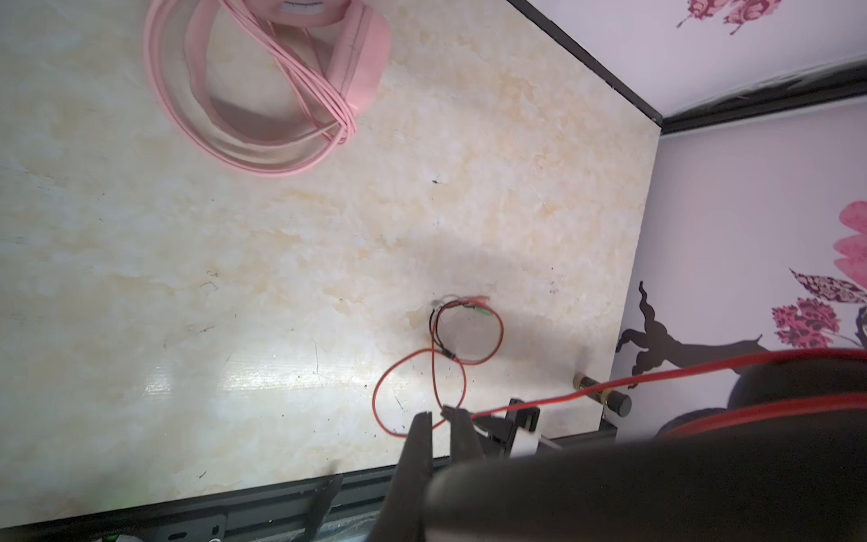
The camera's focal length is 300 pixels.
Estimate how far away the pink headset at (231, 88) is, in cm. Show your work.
Physical span ≈ 21.4 cm
Edges: (152, 88), (376, 88)
Span in the image = 376 − 152 = 224 px
Depth = focal length × physical span ÷ span in the image = 300 × 21.4 ÷ 224 = 28.7 cm
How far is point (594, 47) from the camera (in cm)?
59.4
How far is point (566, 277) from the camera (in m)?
0.62
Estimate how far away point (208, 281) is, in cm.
33.1
